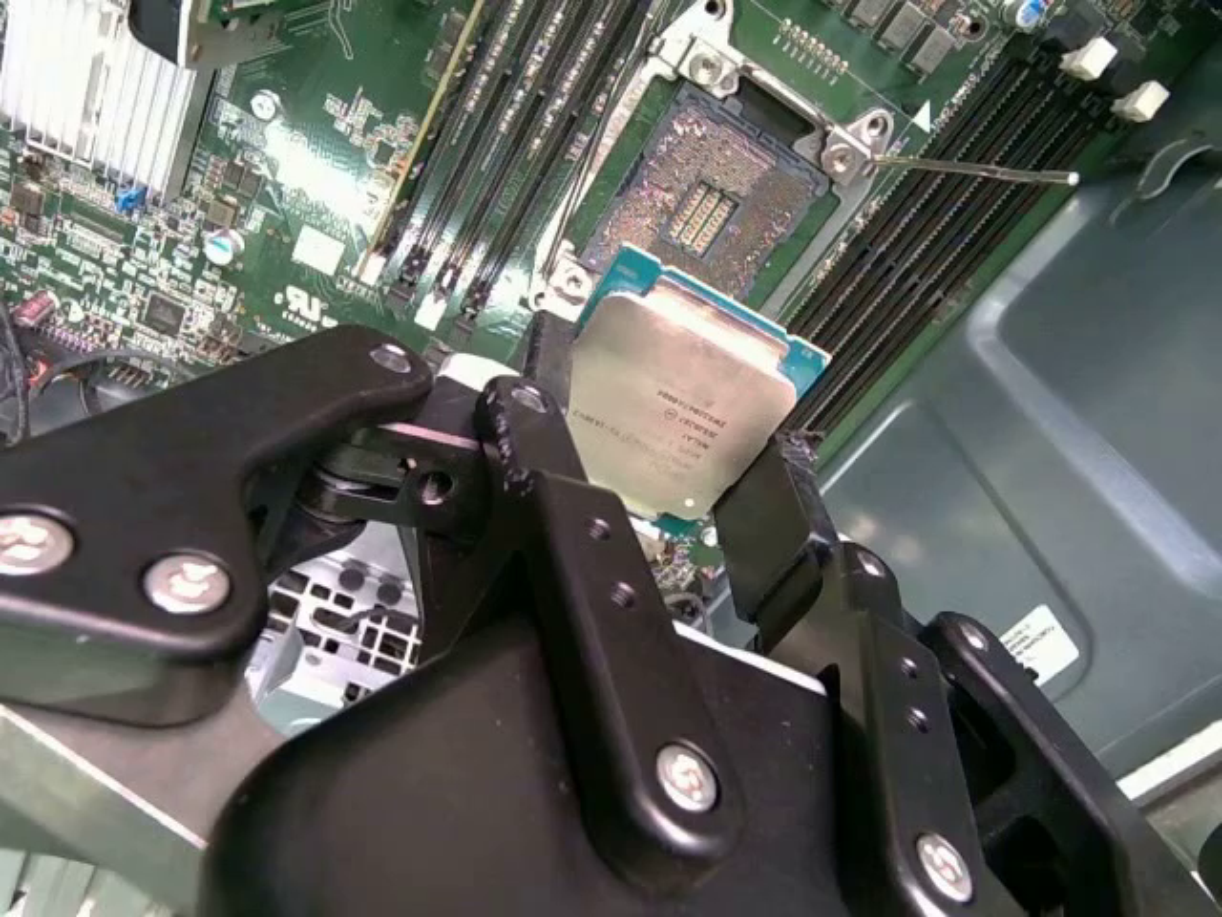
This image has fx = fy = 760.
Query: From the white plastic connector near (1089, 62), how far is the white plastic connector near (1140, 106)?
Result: The Euclidean distance from the white plastic connector near (1089, 62) to the white plastic connector near (1140, 106) measures 0.019 m.
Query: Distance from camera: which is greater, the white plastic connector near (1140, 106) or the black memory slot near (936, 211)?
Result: Between the white plastic connector near (1140, 106) and the black memory slot near (936, 211), the more distant from the lens is the black memory slot.
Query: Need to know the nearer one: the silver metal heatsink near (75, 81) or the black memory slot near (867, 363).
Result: Of the silver metal heatsink near (75, 81) and the black memory slot near (867, 363), the shallower in depth is the silver metal heatsink.
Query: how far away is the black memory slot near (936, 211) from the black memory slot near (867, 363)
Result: The 3D distance between the black memory slot near (867, 363) and the black memory slot near (936, 211) comes to 0.052 m.
